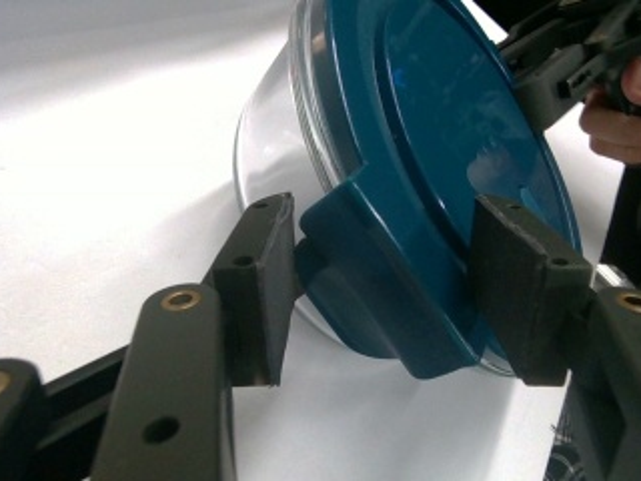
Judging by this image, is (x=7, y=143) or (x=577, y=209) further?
(x=577, y=209)

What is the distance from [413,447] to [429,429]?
0.037 feet

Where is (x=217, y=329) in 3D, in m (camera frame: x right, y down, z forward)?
(-0.016, 0.014, 0.068)

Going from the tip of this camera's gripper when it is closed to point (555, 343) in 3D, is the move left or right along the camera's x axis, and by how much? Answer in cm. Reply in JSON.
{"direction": "right", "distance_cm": 2.5}

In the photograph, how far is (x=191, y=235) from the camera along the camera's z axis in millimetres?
169

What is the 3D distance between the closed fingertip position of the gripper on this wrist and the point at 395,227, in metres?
0.02

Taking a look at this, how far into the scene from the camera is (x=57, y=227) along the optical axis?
0.489 ft

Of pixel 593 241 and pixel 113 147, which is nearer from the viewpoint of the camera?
pixel 113 147

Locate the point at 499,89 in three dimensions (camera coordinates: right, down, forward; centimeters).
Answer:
(7.7, -6.5, 18.0)

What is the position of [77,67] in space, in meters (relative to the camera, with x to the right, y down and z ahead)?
(-0.101, -0.072, 0.189)

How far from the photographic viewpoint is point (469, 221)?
115mm

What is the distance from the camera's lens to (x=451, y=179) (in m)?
0.12

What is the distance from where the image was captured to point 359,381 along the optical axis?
0.17 meters

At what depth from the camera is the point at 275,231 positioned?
0.305 ft

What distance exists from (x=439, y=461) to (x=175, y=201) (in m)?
0.14

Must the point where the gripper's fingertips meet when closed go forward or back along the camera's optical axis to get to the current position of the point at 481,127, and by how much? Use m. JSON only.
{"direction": "forward", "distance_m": 0.046}

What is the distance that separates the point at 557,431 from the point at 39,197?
23.3 centimetres

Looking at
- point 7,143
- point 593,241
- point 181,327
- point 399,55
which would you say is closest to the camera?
point 181,327

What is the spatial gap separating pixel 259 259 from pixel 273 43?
0.22m

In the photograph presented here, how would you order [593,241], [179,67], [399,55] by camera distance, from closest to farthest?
[399,55]
[179,67]
[593,241]

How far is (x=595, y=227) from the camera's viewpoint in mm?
324

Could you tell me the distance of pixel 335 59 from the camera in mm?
101

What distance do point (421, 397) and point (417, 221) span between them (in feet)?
0.33

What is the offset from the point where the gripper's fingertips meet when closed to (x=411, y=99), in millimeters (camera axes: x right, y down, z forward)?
(7, -42, 11)

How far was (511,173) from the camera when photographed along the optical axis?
162 millimetres

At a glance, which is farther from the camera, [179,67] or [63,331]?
[179,67]

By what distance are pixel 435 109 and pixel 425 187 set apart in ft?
0.13
